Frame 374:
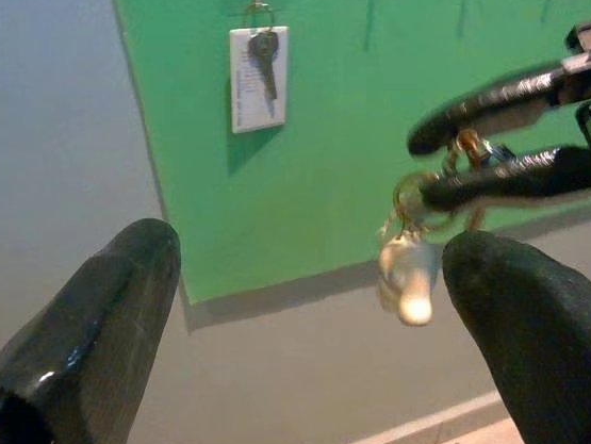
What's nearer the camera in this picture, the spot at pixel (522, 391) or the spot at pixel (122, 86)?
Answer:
spot at pixel (522, 391)
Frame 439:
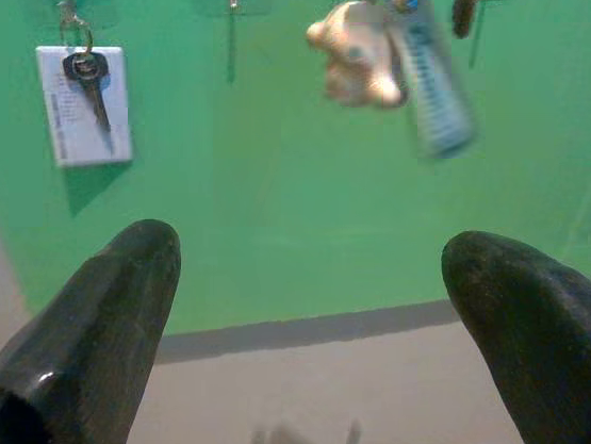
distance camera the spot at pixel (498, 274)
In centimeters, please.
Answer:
8.3
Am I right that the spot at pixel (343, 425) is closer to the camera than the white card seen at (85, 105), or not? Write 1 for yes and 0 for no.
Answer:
0
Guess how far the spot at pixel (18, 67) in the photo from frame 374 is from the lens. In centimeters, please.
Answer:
32.1
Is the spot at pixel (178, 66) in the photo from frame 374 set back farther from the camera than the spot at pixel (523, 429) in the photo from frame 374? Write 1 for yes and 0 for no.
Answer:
1
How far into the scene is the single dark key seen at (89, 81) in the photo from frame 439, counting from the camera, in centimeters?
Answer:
29.6
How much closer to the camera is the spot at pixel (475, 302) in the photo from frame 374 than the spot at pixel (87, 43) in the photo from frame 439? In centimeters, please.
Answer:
19.1
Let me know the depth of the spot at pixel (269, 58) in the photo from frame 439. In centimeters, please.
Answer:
31.9
